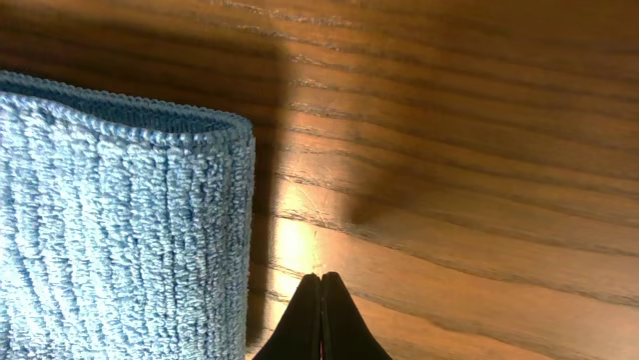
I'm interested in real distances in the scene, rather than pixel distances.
[INFO] pixel x=399, y=270 distance from pixel x=562, y=213: 5.3 centimetres
[INFO] sensor-to-pixel x=497, y=140 distance: 9.3 centimetres
[INFO] line length pixel x=251, y=285 to pixel x=550, y=285: 10.7 centimetres
[INFO] distant one of pixel x=251, y=285, pixel x=198, y=61: pixel x=251, y=285
[INFO] pixel x=399, y=270 observed depth: 11.5 centimetres
[INFO] estimated depth of pixel x=562, y=213: 9.8 centimetres
[INFO] direct distance pixel x=198, y=61–pixel x=174, y=262: 6.0 centimetres
[INFO] pixel x=174, y=262 depth from viewpoint: 9.0 centimetres
